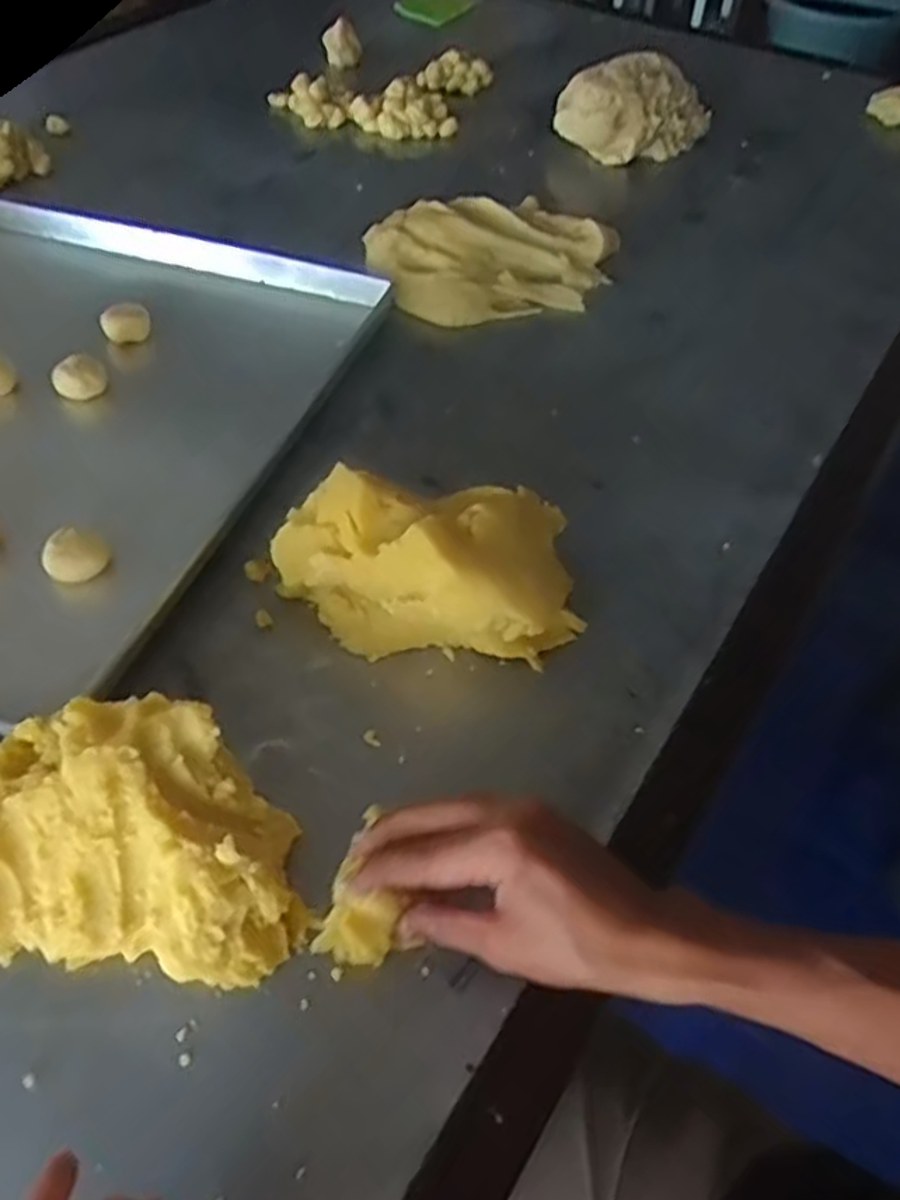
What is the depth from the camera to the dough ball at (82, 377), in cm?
68.5
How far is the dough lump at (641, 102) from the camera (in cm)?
103.7
